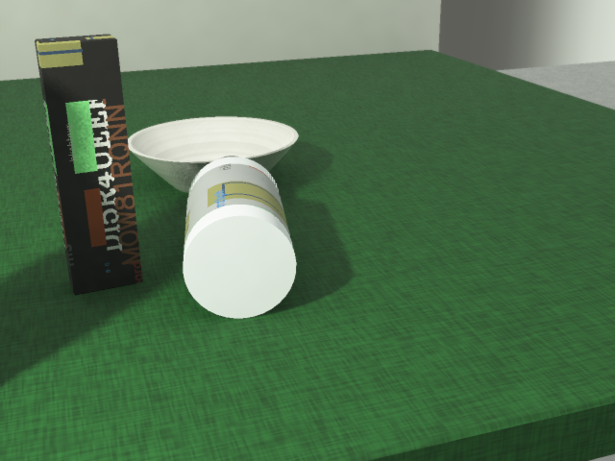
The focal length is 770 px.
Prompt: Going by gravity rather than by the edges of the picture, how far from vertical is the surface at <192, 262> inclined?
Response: 0 degrees

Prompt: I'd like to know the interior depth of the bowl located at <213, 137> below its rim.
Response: 0.029 m

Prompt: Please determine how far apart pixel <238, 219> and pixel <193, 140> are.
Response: 0.261 m

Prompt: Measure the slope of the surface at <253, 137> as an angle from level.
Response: 48 degrees

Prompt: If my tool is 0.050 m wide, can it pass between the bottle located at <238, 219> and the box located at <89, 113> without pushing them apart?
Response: No

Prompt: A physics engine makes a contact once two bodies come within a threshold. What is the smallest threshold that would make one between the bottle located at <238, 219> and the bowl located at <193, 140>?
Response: 0.017 m

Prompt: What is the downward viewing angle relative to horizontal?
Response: 22 degrees

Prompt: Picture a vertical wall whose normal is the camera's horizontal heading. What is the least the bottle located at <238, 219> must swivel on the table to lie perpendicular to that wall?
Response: 7 degrees

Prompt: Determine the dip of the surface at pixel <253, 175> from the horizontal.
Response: 24 degrees

